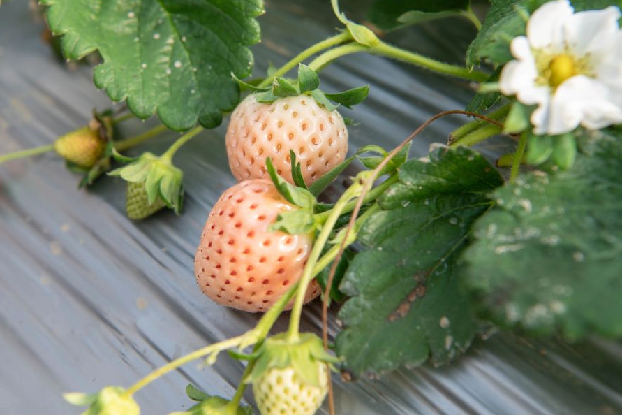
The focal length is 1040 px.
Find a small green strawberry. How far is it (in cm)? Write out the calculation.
Pixel: (151, 183)
Edges: (113, 153), (181, 207)
Size in pixels = sqrt((181 - 113)^2 + (207 - 153)^2) = 87 px
Physical size: about 2.7 cm
Distance from the camera = focal length * physical size / size in pixels = 1040 * 2.7 / 87 = 32.3 cm
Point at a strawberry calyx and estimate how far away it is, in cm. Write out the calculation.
Pixel: (306, 89)
Edges: (239, 84), (366, 96)
Size in pixels = sqrt((366 - 239)^2 + (96 - 84)^2) = 128 px
Physical size: about 3.7 cm
Distance from the camera = focal length * physical size / size in pixels = 1040 * 3.7 / 128 = 30.1 cm
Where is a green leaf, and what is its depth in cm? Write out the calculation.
Pixel: (415, 265)
Edges: (375, 372), (459, 148)
Size in pixels = sqrt((459 - 375)^2 + (372 - 148)^2) = 239 px
Physical size: about 6.3 cm
Distance from the camera = focal length * physical size / size in pixels = 1040 * 6.3 / 239 = 27.4 cm
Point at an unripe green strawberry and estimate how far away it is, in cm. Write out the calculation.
Pixel: (81, 147)
Edges: (54, 146), (105, 147)
Size in pixels = sqrt((105 - 54)^2 + (147 - 146)^2) = 51 px
Physical size: about 1.7 cm
Distance from the camera = focal length * physical size / size in pixels = 1040 * 1.7 / 51 = 34.7 cm
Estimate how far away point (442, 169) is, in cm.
27.4
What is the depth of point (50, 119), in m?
0.394
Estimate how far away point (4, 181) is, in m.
0.376
